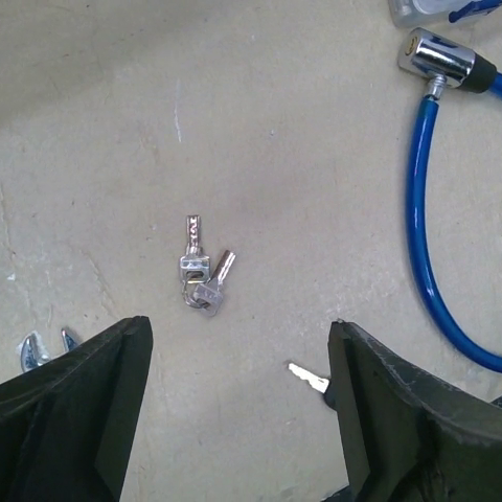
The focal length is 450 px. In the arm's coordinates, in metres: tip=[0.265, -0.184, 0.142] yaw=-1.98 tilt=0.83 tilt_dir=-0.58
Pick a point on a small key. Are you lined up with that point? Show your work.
Small key: at (208, 292)
Where the gripper would land, going straight down: (207, 289)
Gap right in the image ≈ 0.001 m
Gap up in the image ≈ -0.002 m
Image right, in the arm's axes = (cos(yaw), sin(yaw)) = (cos(-1.98), sin(-1.98)) = (-0.398, -0.917)
Image up, in the arm's axes = (-sin(yaw), cos(yaw)) = (0.917, -0.398)
Move = gap right × image right + gap up × image up = 0.001 × (-0.398, -0.917) + (-0.002) × (0.917, -0.398) = (-0.002, 0.000) m
Target = tip + move = (0.265, -0.184) + (-0.002, 0.000) = (0.263, -0.184) m
Length of the move = √((-0.002)² + 0.000²) = 0.002 m
Lined up (within 0.02 m)? 0.002 < 0.02, so yes
